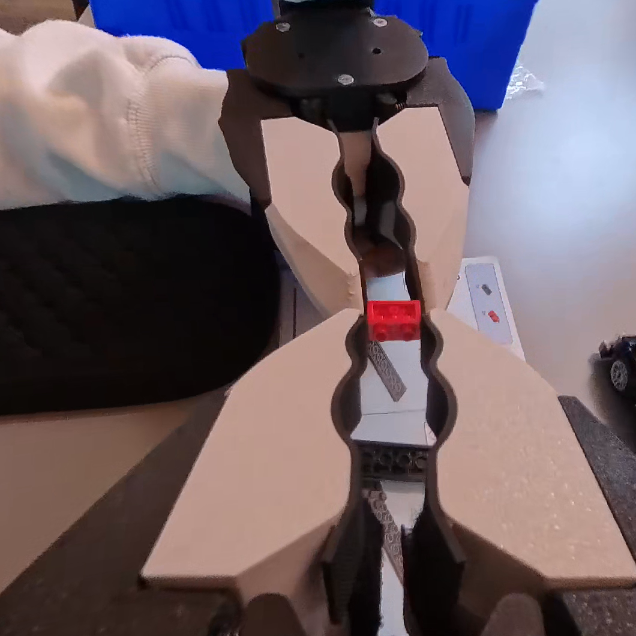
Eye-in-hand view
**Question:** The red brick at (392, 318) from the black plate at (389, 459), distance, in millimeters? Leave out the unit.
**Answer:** 91

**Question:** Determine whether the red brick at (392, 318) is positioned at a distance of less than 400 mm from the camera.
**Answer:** yes

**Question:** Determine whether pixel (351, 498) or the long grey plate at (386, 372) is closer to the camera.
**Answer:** pixel (351, 498)

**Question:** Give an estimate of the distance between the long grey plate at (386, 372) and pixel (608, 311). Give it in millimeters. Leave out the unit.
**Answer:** 133

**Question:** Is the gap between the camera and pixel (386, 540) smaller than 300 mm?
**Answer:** yes

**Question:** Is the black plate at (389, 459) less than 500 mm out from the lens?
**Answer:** yes

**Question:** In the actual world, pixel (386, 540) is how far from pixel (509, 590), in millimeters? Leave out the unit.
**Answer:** 145

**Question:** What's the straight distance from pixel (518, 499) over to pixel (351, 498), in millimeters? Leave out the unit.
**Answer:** 26

